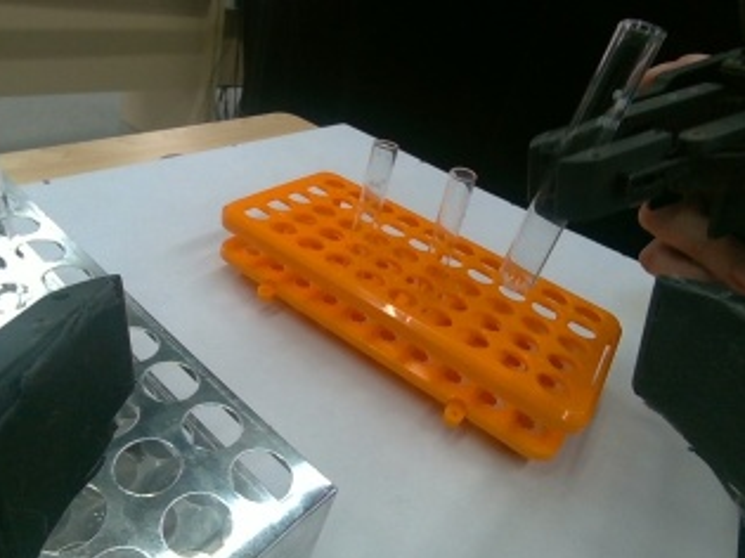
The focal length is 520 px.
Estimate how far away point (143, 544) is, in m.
0.13
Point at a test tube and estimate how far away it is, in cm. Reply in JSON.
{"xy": [637, 41], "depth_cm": 16.5}
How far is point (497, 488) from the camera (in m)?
0.26
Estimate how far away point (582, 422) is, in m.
0.24
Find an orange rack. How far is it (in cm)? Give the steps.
Pixel: (504, 353)
Opposite edges: (223, 210), (598, 403)
Size in pixels = √((598 − 223)² + (403 − 210)²) = 422 px
Actual size ≈ 24.1 cm
Distance from the camera = focal length × actual size ÷ size in pixels = 520 × 24.1 ÷ 422 = 29.7 cm
